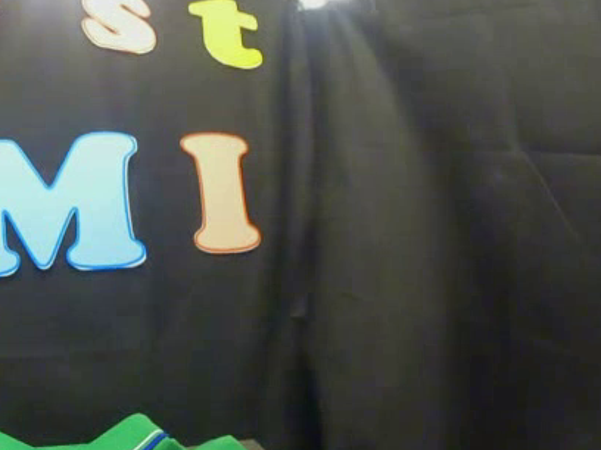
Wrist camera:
From where this photo was taken, how far away is point x=205, y=211?
~99.6 cm
Need depth of point x=59, y=405 from the camera.
~75.0 cm
Looking at this photo, what's the depth of point x=396, y=84?
~112.5 cm
Depth reading at point x=246, y=186?
~107.2 cm
